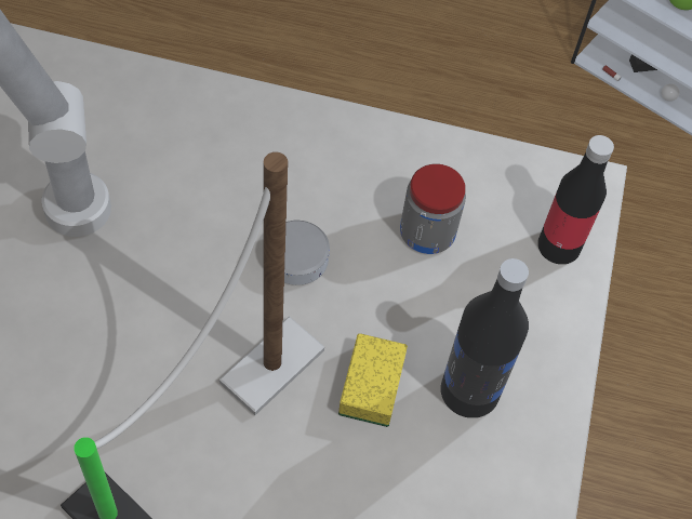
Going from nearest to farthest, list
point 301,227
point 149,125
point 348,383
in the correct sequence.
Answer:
point 348,383
point 301,227
point 149,125

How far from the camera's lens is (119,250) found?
60.76 inches

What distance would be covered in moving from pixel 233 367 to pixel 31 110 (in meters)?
0.40

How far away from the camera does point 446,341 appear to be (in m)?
1.50

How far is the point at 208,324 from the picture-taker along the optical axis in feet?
3.98

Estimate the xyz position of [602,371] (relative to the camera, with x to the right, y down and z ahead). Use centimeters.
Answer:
(54.5, 23.7, 245.6)

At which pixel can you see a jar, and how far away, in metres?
[433,209], 1.476 metres

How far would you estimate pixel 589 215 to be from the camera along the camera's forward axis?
147.4 cm

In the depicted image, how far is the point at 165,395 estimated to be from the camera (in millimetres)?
1440

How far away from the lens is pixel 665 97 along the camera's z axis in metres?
2.82

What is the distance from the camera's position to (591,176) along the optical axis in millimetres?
1422

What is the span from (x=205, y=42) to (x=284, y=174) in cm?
184.4

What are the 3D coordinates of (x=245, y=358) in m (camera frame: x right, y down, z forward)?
(-0.126, 0.125, 1.456)

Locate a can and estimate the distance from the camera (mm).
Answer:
(305, 252), 1519 mm

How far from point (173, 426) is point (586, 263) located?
1.961ft

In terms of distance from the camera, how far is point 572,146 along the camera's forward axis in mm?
2759

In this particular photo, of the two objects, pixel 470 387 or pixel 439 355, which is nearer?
pixel 470 387

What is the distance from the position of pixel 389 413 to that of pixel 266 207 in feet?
1.28

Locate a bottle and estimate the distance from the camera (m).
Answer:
[487,345], 1.287 m

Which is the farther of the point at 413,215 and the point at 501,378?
the point at 413,215
